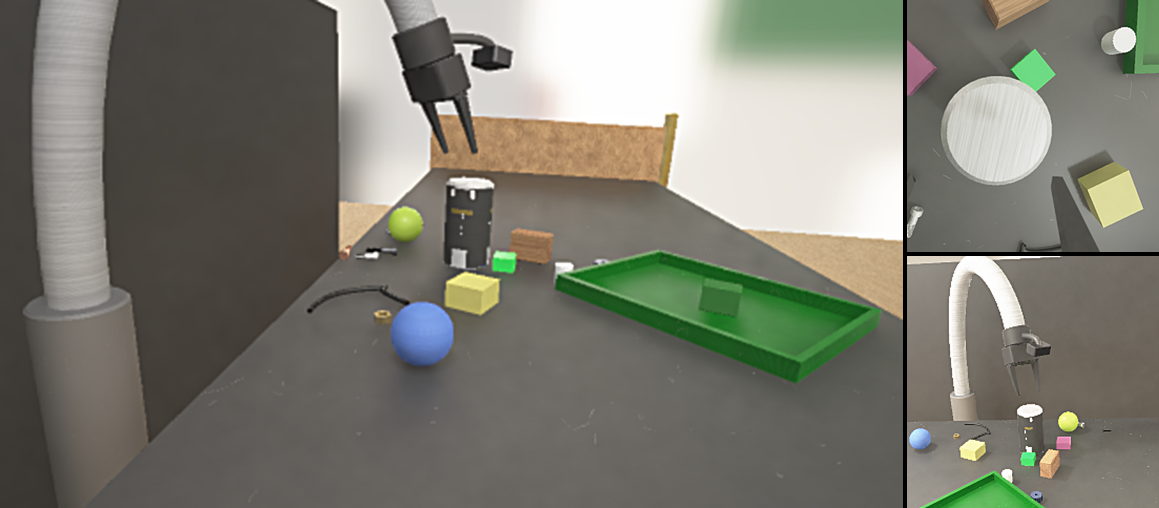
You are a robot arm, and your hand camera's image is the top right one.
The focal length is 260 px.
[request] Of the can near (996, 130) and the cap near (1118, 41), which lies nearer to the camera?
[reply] can
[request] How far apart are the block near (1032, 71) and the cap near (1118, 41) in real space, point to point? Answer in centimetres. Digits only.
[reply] 8.5
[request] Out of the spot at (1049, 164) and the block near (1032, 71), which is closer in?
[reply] block near (1032, 71)
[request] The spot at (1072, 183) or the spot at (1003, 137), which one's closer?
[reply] spot at (1003, 137)
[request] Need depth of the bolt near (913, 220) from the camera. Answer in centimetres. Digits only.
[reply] 26.3
